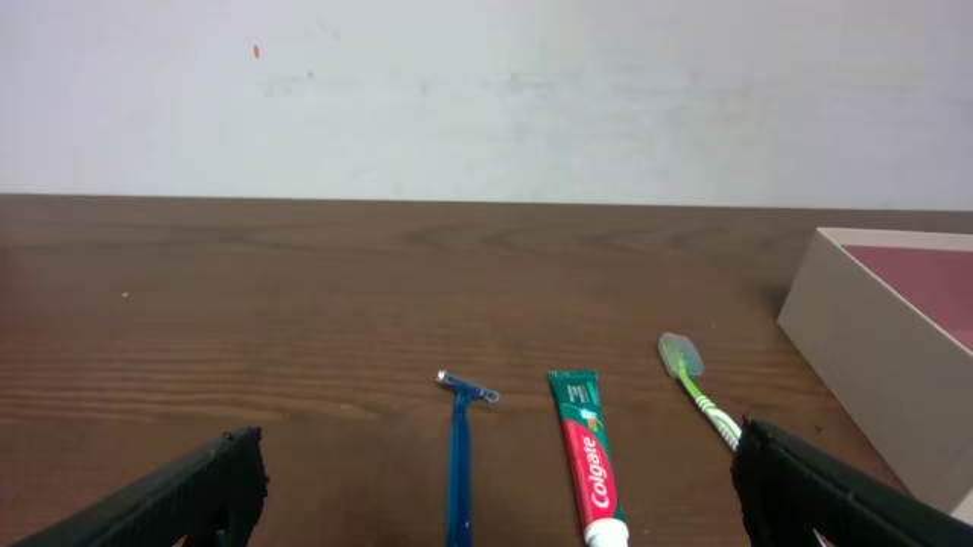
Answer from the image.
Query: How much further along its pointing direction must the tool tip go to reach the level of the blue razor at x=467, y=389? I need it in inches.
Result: About 7.8 in.
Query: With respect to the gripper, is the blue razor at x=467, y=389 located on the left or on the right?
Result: Left.
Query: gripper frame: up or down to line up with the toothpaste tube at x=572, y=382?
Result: Down.
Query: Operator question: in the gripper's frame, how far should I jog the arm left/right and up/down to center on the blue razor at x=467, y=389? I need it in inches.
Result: Left 0.6 in / down 5.8 in.
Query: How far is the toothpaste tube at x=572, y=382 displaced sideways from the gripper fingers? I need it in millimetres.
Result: Right 58 mm.
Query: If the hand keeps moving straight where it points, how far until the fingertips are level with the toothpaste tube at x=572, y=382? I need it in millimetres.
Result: About 204 mm.
